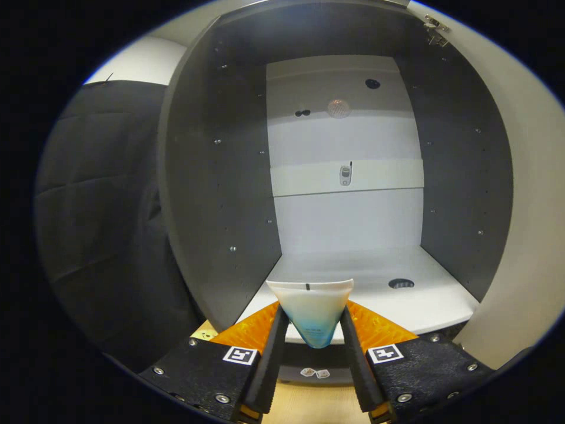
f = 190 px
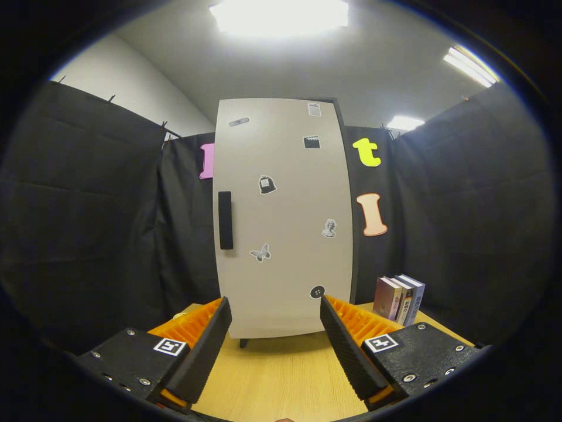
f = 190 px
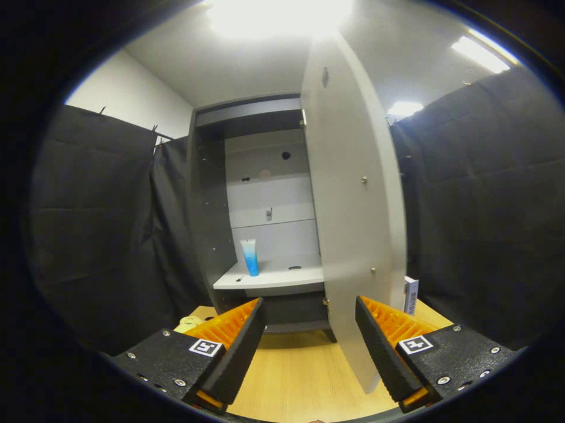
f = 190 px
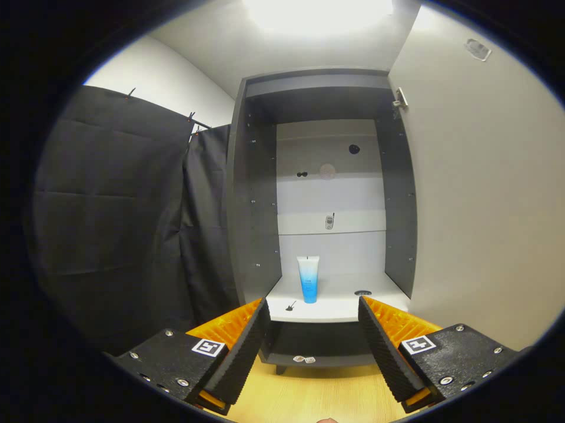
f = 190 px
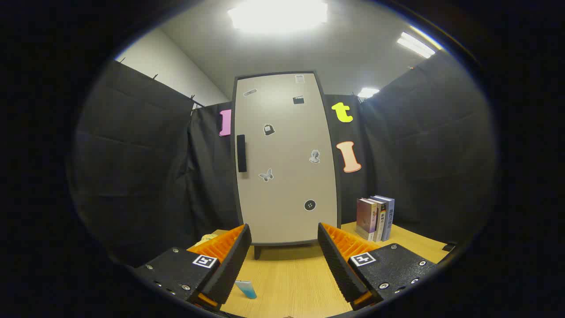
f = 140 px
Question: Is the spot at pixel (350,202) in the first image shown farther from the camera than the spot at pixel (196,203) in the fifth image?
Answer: no

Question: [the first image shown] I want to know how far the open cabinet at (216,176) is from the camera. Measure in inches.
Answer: 9.5in

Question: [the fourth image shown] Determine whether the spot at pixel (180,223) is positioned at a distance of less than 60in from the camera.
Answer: yes

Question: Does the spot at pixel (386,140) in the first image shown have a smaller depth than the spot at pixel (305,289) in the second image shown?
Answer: yes

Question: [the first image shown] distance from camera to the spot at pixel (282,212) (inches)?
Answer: 17.7in

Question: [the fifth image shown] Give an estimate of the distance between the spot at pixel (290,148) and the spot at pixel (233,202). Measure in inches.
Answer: 37.6in

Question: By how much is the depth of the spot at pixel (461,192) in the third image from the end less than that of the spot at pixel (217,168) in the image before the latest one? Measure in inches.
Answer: 17.3in

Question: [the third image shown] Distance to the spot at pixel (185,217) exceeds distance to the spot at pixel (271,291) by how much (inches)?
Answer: 14.0in

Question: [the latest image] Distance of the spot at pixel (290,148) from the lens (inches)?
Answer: 18.8in

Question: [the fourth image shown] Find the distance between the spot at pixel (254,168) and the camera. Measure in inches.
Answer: 17.9in

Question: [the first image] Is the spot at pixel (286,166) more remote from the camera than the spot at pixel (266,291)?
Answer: yes

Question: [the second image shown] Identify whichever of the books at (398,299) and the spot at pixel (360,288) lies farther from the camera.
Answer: the spot at pixel (360,288)

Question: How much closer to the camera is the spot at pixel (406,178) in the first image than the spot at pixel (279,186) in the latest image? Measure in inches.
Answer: 4.4in

